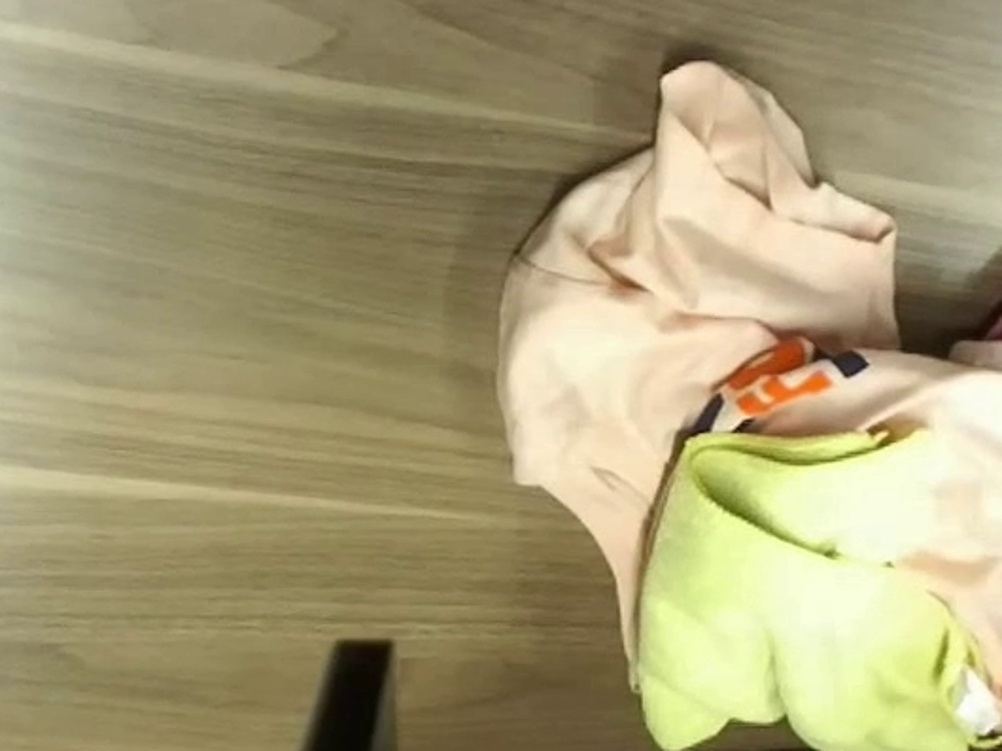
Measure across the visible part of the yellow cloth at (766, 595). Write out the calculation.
Physical size ≈ 12.9 cm
Edge pixels: (639, 595), (931, 595)
Size in the image = 931 − 639 = 292 px
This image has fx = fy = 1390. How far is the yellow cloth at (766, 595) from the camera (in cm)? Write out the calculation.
Distance from the camera = focal length × physical size ÷ size in the image = 1390 × 12.9 ÷ 292 = 61.4 cm
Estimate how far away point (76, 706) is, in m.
0.616
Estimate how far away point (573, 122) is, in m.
0.532
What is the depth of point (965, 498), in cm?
57.8
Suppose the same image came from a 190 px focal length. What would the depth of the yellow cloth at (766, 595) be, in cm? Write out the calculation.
Distance from the camera = focal length × physical size ÷ size in the image = 190 × 12.9 ÷ 292 = 8.4 cm
